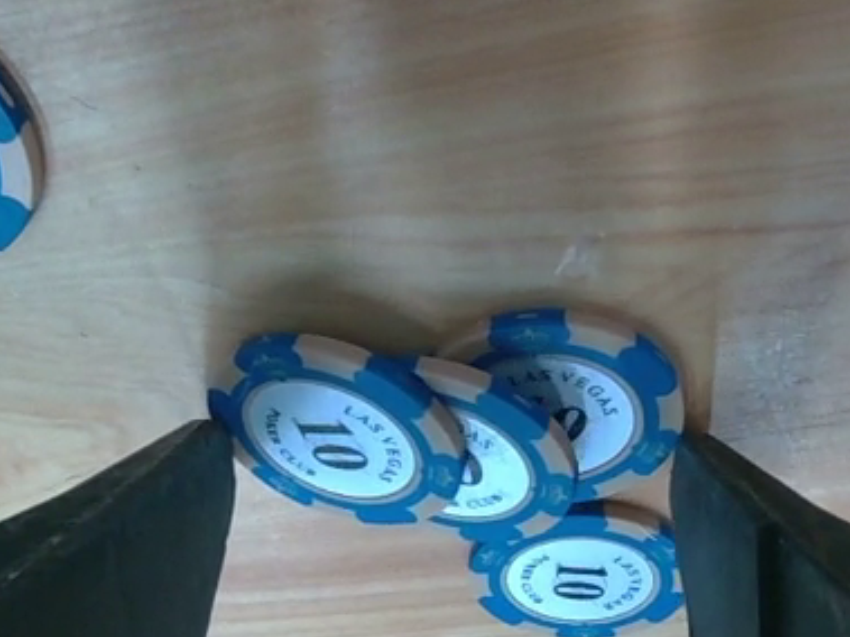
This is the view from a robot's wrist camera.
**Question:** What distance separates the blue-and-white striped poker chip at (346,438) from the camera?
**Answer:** ~13 centimetres.

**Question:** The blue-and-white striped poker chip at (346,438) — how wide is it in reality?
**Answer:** ~4 centimetres.

